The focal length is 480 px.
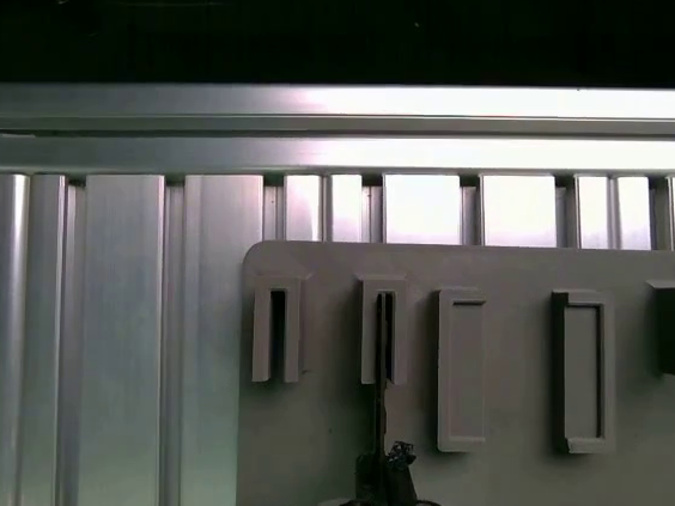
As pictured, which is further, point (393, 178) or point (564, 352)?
point (393, 178)

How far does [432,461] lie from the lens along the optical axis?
0.177 meters

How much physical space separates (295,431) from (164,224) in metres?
0.095

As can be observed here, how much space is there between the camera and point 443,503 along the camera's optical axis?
17.6 centimetres

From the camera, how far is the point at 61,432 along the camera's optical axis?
182 millimetres

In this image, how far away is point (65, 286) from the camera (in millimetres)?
187

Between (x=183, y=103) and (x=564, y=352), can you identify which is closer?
(x=564, y=352)

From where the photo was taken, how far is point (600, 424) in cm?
16.7

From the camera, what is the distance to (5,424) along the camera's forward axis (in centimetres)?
18.1

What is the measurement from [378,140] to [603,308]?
0.107 m

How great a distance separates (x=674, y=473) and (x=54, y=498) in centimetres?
24.0

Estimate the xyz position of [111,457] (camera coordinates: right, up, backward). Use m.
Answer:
(-0.087, -0.079, -0.181)

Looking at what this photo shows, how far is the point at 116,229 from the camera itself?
0.188 meters

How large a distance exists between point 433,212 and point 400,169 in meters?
0.022

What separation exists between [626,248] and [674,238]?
0.021 meters

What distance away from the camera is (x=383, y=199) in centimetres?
19.2

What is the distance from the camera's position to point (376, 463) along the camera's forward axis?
15.6 cm

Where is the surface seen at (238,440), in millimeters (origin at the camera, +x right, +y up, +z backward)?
(-38, -71, -178)

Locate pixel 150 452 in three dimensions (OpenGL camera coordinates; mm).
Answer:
(-72, -77, -181)

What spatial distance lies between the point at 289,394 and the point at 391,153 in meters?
0.103
